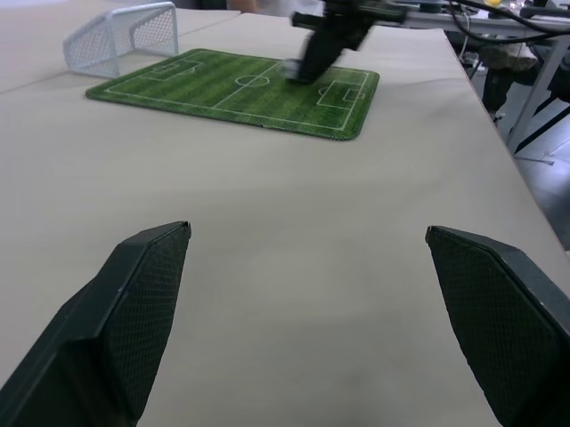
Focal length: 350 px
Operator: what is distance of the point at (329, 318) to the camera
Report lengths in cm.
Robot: Roughly 12.2 cm
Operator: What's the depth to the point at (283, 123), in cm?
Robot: Roughly 25.7 cm
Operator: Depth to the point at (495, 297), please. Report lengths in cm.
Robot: Roughly 7.0 cm
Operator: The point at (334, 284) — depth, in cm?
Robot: Roughly 13.4 cm
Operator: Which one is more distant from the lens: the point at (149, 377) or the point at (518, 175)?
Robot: The point at (518, 175)
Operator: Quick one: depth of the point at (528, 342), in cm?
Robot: Roughly 6.2 cm
